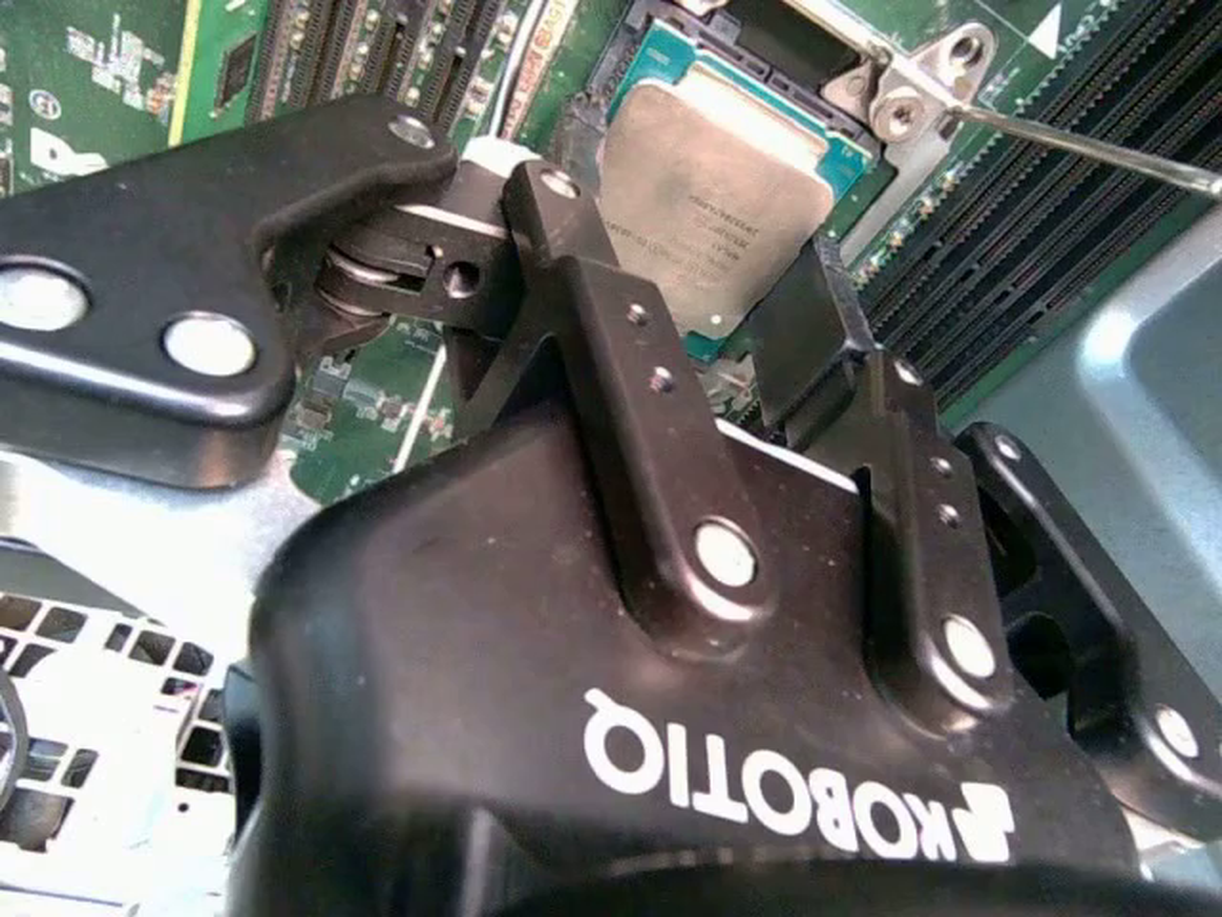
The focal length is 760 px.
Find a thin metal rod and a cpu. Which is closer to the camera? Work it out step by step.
Thin metal rod: at (1089, 151), depth ~ 10.4 cm
Cpu: at (736, 182), depth ~ 13.4 cm
Depths: 10.4 < 13.4
Answer: thin metal rod
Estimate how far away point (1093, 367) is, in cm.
16.0
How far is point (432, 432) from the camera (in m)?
0.192
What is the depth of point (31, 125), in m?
0.139
